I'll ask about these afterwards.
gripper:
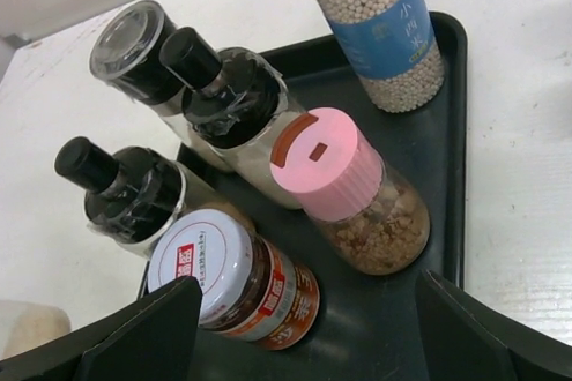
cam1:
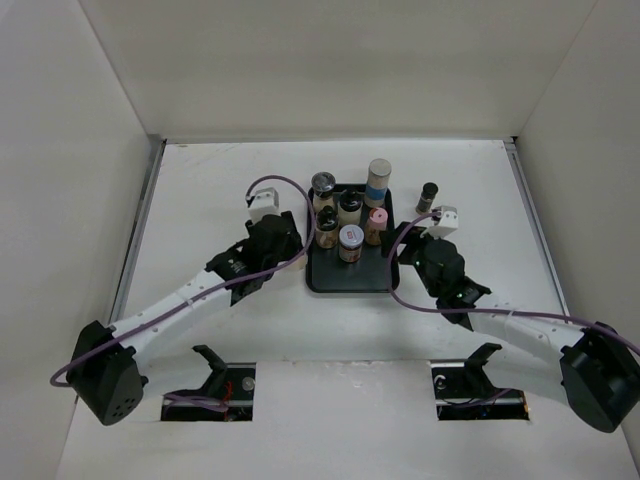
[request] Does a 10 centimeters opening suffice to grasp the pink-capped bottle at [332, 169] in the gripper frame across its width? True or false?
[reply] True
